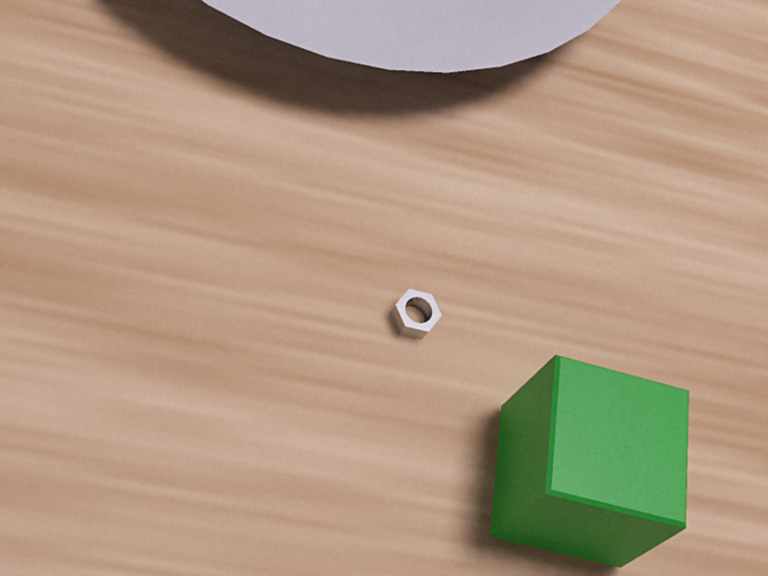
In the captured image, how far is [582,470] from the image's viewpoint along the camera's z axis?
0.300 meters

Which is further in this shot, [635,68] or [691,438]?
[635,68]

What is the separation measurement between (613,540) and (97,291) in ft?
0.401

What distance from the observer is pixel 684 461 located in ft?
1.015

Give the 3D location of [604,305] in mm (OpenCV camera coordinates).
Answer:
(53, 4, 359)

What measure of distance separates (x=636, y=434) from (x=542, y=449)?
0.068 feet

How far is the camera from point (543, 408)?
310 mm

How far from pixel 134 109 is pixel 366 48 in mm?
55

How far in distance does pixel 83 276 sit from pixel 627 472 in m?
0.122

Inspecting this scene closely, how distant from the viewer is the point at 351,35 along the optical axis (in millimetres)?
349

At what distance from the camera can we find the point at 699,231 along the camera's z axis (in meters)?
0.379

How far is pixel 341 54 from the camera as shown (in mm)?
340

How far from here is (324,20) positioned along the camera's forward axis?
351mm

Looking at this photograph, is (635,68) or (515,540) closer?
(515,540)

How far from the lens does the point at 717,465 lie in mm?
350

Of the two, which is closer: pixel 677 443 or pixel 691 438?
pixel 677 443

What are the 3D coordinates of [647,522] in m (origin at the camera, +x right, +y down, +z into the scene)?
(0.054, 0.048, 0.303)

